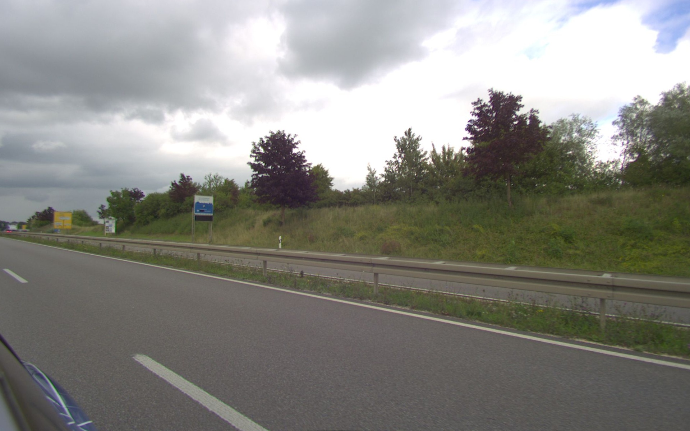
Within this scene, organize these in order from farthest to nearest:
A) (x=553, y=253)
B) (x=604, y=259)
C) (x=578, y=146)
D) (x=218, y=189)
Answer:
(x=218, y=189), (x=578, y=146), (x=553, y=253), (x=604, y=259)

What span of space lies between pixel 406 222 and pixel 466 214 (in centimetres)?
403

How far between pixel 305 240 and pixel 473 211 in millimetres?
13285

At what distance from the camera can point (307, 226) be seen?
32758 millimetres

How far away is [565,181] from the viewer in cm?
2534

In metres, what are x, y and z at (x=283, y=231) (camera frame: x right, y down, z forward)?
(-5.39, 1.56, 34.22)

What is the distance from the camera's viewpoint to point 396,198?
3375 cm

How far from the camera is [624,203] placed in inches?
746

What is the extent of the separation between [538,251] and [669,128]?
13.3 m

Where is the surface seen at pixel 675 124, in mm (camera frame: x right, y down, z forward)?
(21719, -5634, 23162)

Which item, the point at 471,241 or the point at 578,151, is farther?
the point at 578,151

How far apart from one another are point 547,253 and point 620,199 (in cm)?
608

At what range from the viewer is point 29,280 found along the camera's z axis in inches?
380

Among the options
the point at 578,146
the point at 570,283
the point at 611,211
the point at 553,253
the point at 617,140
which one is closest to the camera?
the point at 570,283

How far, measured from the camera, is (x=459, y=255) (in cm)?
1996

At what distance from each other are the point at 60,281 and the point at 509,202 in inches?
877

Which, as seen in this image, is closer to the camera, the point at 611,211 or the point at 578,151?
the point at 611,211

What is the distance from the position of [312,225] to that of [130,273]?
21987 millimetres

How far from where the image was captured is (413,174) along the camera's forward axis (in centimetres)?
3289

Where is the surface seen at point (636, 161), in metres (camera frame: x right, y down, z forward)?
(18.41, -3.18, 22.27)

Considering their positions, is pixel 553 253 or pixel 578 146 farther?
pixel 578 146

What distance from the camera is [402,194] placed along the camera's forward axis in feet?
107

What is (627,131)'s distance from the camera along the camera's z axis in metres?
26.3
